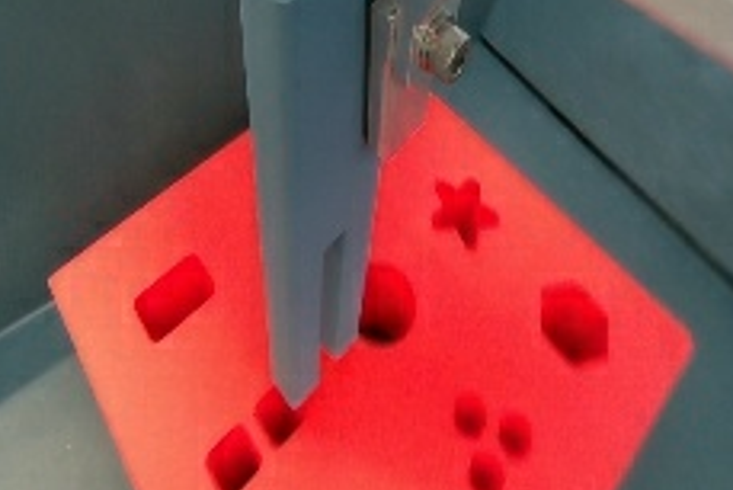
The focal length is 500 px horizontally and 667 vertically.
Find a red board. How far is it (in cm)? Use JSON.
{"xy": [507, 376], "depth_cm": 23.0}
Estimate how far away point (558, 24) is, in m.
0.391
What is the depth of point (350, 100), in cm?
13.8
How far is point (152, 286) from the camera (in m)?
0.248
